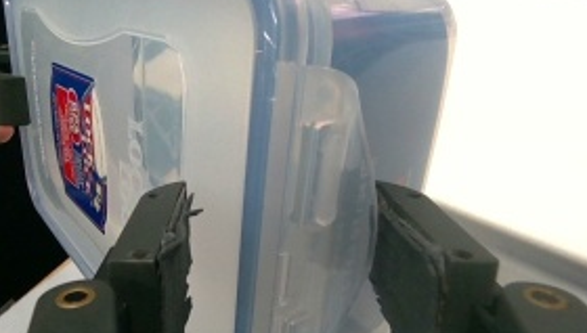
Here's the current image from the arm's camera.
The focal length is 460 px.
> How far do you reckon the point at 149,158 is from the container seen at 143,99?
A string stretched from the point at 149,158 to the container seen at 143,99 would measure 0.7 in.
> How much farther from the viewer is the point at 149,158 than the point at 154,252?
How much farther the point at 149,158 is than the point at 154,252 from the camera: 2.9 in.
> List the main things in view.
Clear plastic container with a label, black gripper fingers
> please estimate depth for the container seen at 143,99
The container seen at 143,99 lies at roughly 5.4 in from the camera.
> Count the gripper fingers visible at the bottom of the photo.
There are two gripper fingers.
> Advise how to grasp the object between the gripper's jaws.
Grip the rim firmly but gently, avoiding popping the side latch open
> How much distance lies between the point at 420,319 and the point at 145,139, point to point?
The vector from the point at 420,319 to the point at 145,139 has a length of 4.0 in.
